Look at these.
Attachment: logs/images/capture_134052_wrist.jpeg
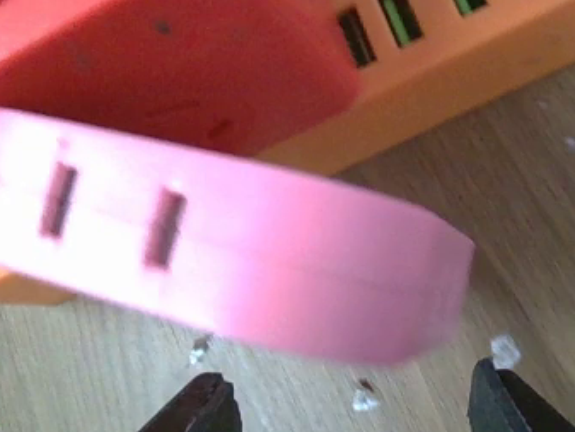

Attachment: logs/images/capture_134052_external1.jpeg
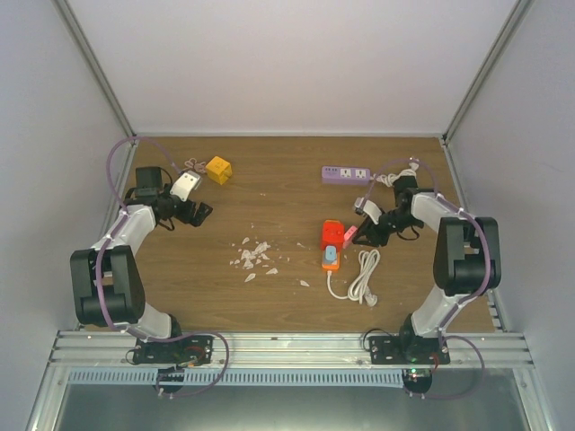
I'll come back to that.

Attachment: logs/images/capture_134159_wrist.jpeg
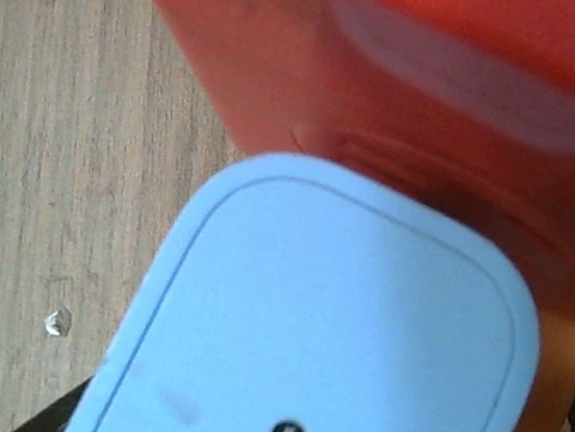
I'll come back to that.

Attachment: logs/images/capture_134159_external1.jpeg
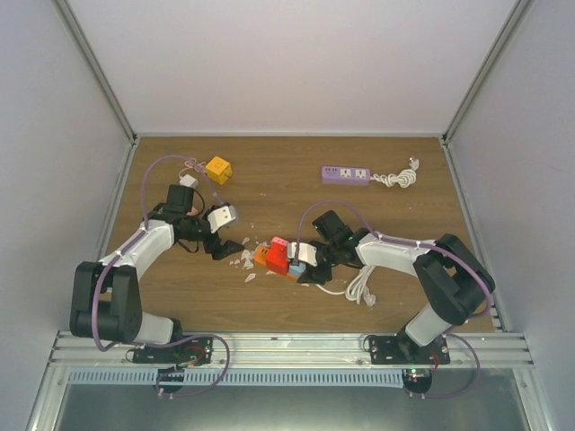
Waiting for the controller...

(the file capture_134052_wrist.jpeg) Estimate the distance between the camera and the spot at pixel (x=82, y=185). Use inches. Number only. 2.6
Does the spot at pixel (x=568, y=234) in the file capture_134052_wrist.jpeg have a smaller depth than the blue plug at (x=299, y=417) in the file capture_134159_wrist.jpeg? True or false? false
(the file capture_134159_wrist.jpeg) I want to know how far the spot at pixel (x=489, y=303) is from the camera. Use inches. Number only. 2.3
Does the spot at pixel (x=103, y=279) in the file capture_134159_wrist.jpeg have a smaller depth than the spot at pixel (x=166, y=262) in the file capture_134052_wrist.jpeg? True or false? false
